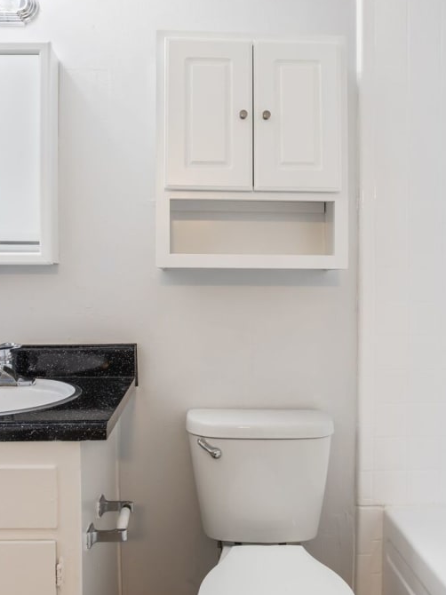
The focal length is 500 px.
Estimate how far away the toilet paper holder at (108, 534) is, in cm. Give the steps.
Endpoints: (101, 495), (91, 548)
True span ≈ 13.2 cm
Span in pixels = √((101 − 91)² + (548 − 495)²) = 54 px
Distance = focal length × true span / span in pixels = 500 × 13.2 / 54 = 122.2 cm
